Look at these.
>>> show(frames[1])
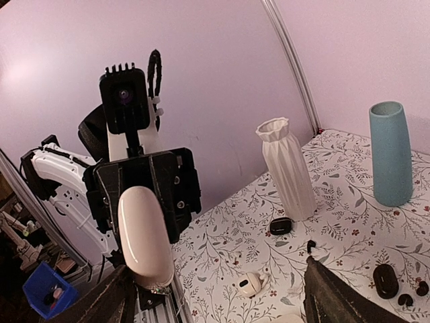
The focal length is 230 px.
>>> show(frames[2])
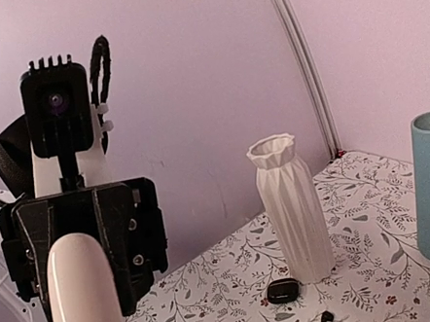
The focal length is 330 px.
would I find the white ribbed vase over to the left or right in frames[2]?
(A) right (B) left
(A)
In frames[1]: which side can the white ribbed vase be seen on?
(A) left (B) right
(B)
